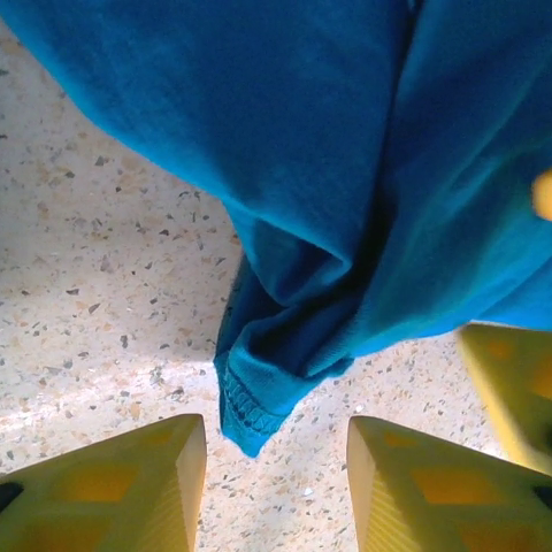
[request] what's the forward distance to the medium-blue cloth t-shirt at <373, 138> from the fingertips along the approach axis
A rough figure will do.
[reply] 4 centimeters or so.
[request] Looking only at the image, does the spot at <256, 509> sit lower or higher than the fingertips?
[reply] In the image, the spot at <256, 509> appears lower than the fingertips.
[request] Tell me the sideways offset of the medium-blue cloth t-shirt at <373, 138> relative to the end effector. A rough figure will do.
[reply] 2 centimeters right, approximately.
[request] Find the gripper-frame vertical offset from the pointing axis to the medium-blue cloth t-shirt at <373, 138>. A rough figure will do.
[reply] It's 5 centimeters up.
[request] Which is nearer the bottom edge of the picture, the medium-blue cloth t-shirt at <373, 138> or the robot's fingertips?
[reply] The robot's fingertips are nearer the bottom of the picture than the medium-blue cloth t-shirt at <373, 138>.
